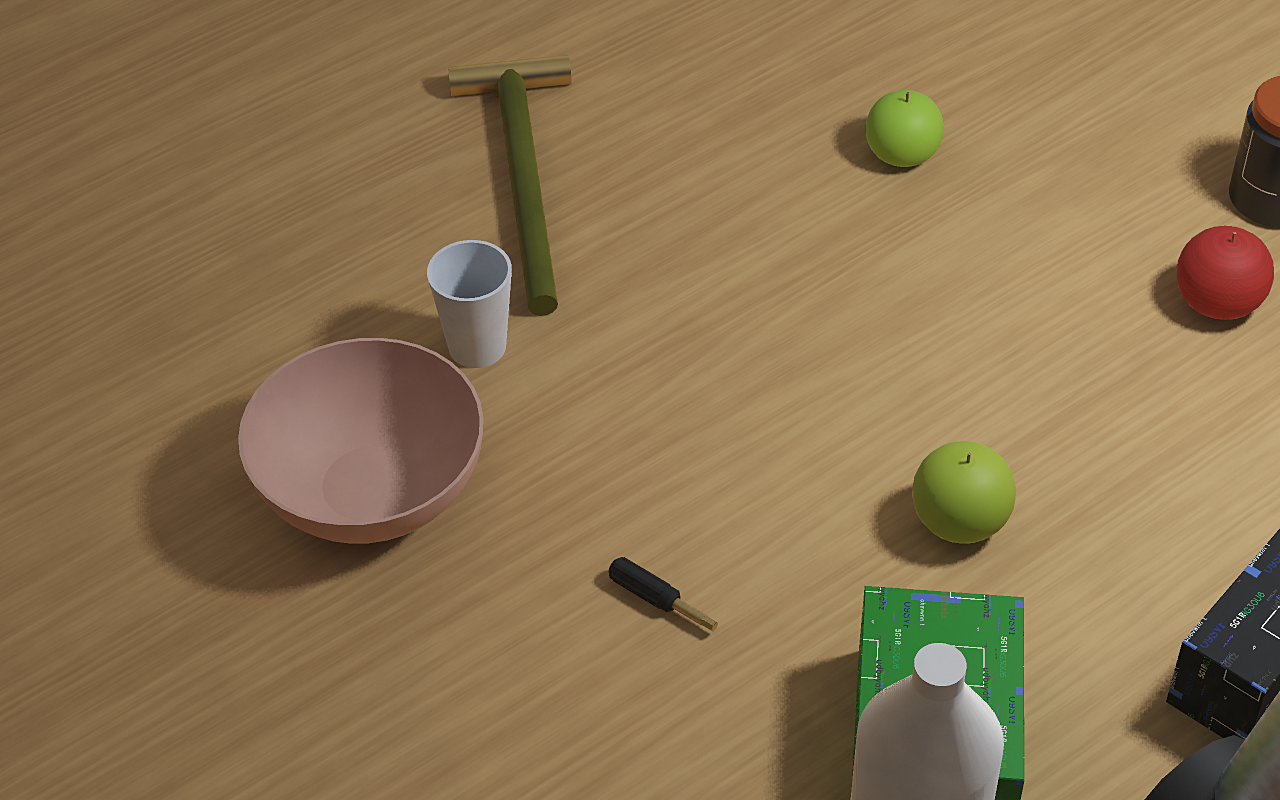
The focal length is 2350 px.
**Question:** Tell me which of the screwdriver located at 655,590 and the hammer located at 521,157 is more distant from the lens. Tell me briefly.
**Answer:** Farther: the hammer

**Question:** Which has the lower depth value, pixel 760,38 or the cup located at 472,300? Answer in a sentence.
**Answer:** I'd say the cup located at 472,300.

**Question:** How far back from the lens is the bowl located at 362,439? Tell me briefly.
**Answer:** Roughly 6.1 ft.

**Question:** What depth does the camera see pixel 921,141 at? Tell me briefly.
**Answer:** 6.7 ft from the camera.

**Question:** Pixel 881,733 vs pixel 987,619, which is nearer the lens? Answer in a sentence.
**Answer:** I'd say pixel 881,733.

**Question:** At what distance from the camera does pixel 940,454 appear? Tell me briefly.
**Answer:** 5.8 ft.

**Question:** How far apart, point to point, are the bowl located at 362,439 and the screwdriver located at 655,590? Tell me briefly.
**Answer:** Best guess: 0.9 ft.

